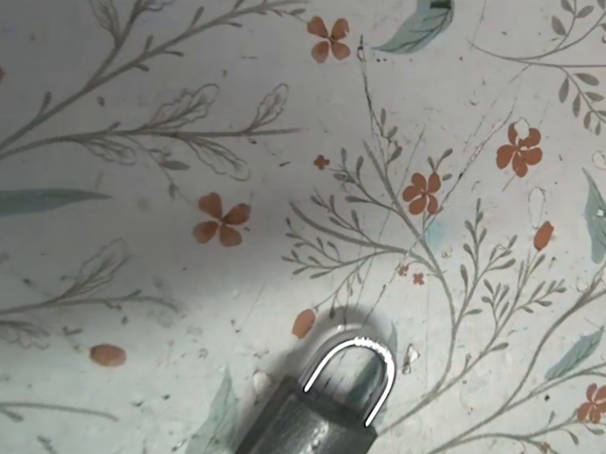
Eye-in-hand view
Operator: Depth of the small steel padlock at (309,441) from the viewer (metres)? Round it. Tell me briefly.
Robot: The depth of the small steel padlock at (309,441) is 0.15 m.
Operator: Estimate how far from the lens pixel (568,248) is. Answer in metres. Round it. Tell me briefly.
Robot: Pixel (568,248) has a depth from the camera of 0.16 m.
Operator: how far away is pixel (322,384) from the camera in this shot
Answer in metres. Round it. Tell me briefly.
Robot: Along the camera's viewing axis, pixel (322,384) is 0.16 m out.
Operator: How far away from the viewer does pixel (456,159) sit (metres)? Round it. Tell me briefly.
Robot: In this image, the depth of pixel (456,159) is roughly 0.15 m.
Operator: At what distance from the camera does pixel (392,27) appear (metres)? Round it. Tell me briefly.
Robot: From the viewpoint of this photo, pixel (392,27) is 0.15 m away.
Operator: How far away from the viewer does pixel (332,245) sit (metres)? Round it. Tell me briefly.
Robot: Looking through the camera, pixel (332,245) is about 0.15 m away.
